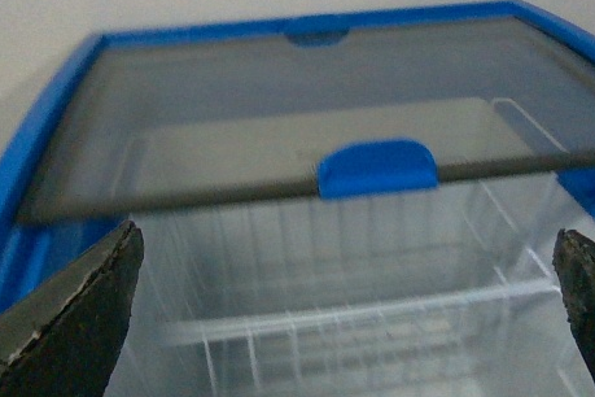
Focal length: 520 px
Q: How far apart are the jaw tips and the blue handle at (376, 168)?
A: 9.4 in
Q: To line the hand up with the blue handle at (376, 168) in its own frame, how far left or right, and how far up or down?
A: 1.6 in right, 4.6 in down
